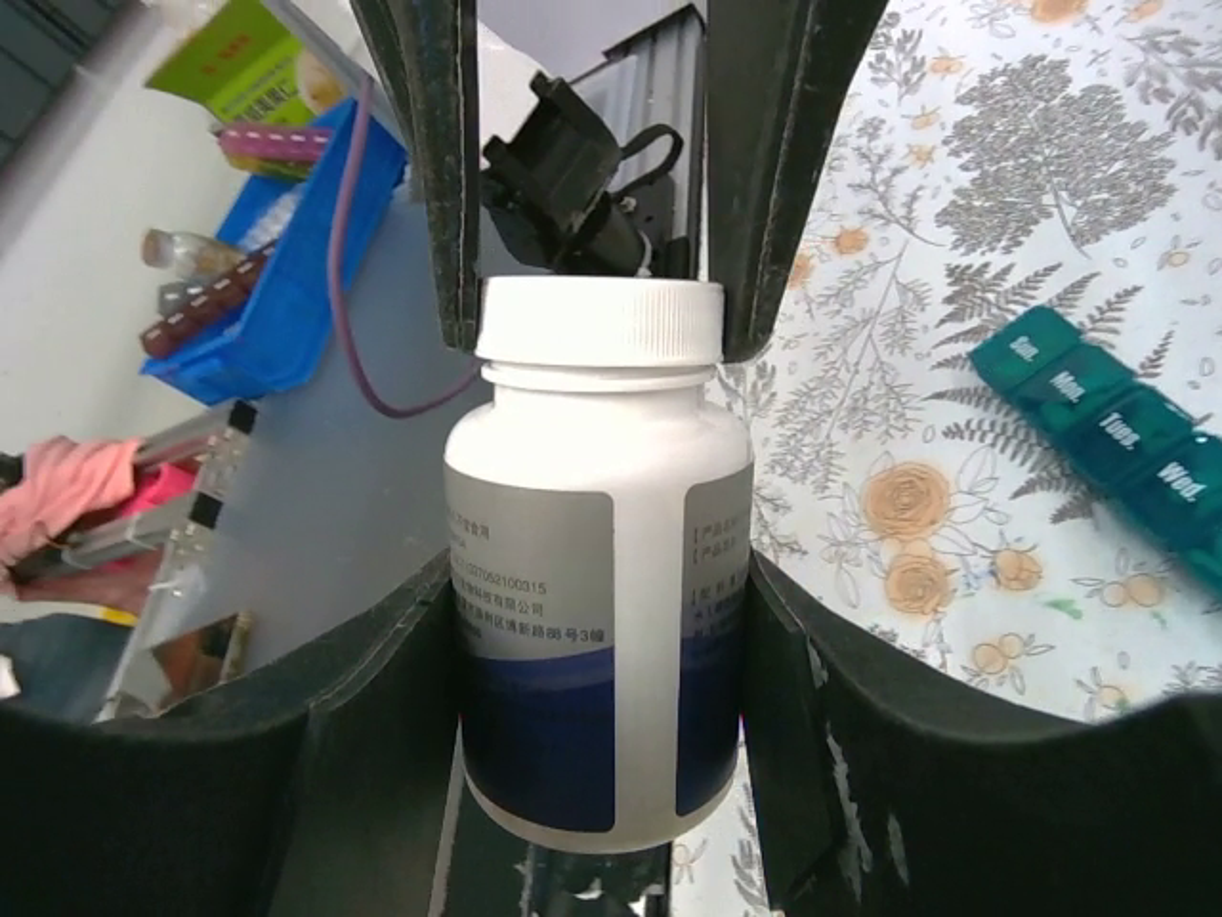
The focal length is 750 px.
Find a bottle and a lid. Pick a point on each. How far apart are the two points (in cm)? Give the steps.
Bottle: at (600, 482), depth ≈ 10.1 cm
Lid: at (608, 323), depth ≈ 10.1 cm
Gap in the image plane ≈ 2.1 cm
Depth gap = 10.1 - 10.1 = 0.0 cm
Distance = √(gap in the image plane² + depth gap²) = √(2.1² + 0.0²) = 2.1 cm
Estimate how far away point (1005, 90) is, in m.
0.427
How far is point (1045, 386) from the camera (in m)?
0.312
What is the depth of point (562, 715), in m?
0.110
